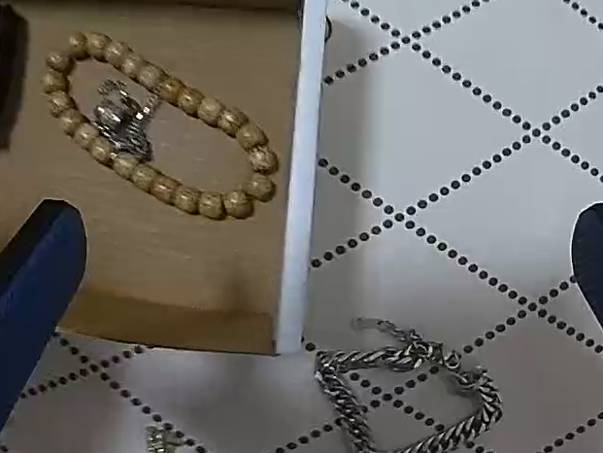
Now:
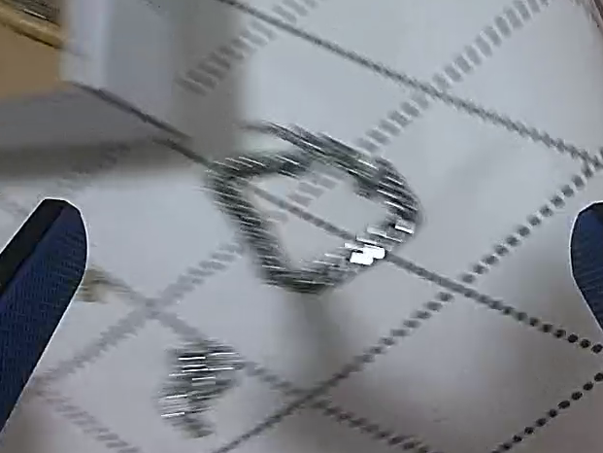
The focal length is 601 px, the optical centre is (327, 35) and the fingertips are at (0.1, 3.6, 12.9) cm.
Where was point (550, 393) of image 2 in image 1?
out of view
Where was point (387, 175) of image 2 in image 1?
[478, 376]
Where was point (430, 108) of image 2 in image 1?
[525, 319]
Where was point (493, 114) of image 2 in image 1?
[576, 330]
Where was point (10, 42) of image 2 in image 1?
[75, 160]
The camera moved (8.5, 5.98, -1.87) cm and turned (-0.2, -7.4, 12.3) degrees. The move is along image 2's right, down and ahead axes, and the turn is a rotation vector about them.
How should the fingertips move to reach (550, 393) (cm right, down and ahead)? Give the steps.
In image 1: out of view, so can't triangulate
Depth by eye ~ 16.4 cm
Right of the camera ~ 7.4 cm
Down from the camera ~ 11.9 cm
Offset = (right, down, depth) - fingertips = (7.4, 11.9, 16.4) - (0.1, 3.6, 12.9) = (7.3, 8.3, 3.5) cm
Would the fingertips close on that exact spot? no
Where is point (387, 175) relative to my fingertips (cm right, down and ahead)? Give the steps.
In image 1: (478, 376)
Lens distortion: too large to triangulate
Depth by eye ~ 19.8 cm
Right of the camera = (x - centre x) * depth / focal length = (387 - 327) * 19.8 / 601 = 2.0 cm
Down from the camera = (y - centre y) * depth / focal length = (175 - 35) * 19.8 / 601 = 4.6 cm
Offset = (right, down, depth) - fingertips = (2.0, 4.6, 19.8) - (0.1, 3.6, 12.9) = (1.9, 1.0, 6.9) cm
Would the fingertips close on that exact spot? no
